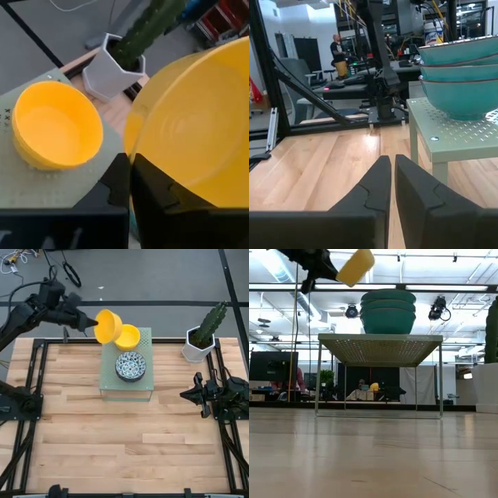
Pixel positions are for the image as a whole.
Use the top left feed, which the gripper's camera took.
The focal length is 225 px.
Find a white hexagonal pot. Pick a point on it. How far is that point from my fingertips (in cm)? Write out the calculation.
Where the fingertips would meet: pixel (131, 165), depth: about 11.0 cm
White hexagonal pot: pixel (111, 66), depth: about 54.8 cm
Forward = object depth - fingertip depth = 54.8 - 11.0 = 43.8 cm
Right of the fingertips: about -0.9 cm
Down from the fingertips: about -16.8 cm
Distance = sqrt(forward^2 + right^2 + down^2) = sqrt(43.8^2 + (-0.9)^2 + (-16.8)^2) = 46.9 cm
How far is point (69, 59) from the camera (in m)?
1.90
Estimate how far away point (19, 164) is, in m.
0.28
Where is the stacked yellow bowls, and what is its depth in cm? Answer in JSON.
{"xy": [57, 131], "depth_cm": 32.0}
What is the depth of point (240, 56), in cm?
12.4
